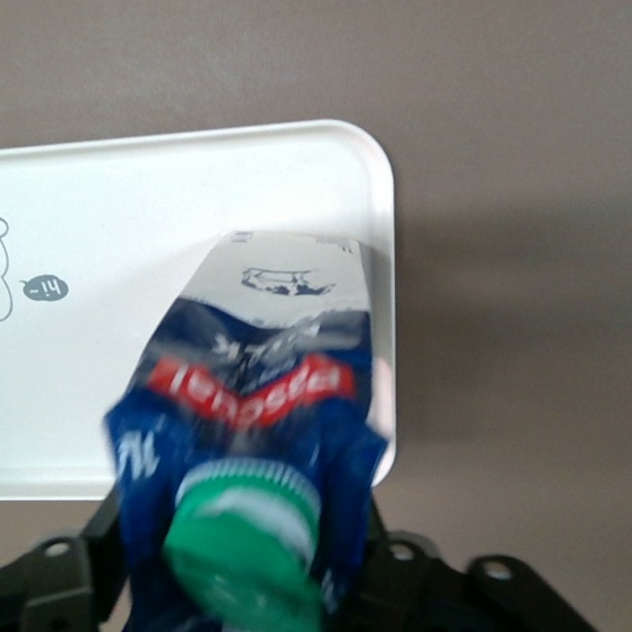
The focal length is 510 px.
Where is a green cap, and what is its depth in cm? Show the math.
Pixel: (241, 540)
Endpoints: (163, 545), (315, 545)
Size in pixels = 315 - 163 = 152 px
Actual size ≈ 2.8 cm
Distance from the camera = focal length × actual size / size in pixels = 510 × 2.8 / 152 = 9.4 cm
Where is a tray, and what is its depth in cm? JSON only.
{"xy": [24, 270], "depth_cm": 29.6}
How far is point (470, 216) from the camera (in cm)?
27.1
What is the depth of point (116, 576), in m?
0.128
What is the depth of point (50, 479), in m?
0.341
